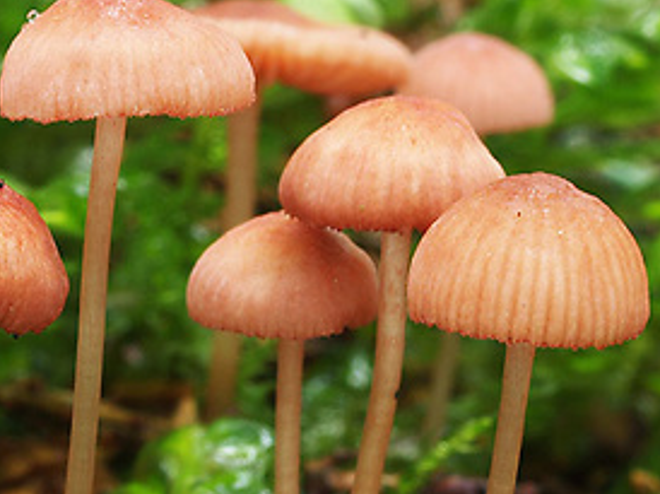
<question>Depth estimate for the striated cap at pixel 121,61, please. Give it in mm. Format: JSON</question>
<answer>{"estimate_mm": 101}</answer>
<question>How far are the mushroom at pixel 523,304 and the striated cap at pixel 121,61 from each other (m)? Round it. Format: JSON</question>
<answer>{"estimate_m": 0.02}</answer>
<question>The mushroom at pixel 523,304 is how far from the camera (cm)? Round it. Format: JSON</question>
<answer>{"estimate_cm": 10}</answer>
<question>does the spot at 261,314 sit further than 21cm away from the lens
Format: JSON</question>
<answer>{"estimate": false}</answer>
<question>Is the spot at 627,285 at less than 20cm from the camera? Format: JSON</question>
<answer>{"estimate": true}</answer>
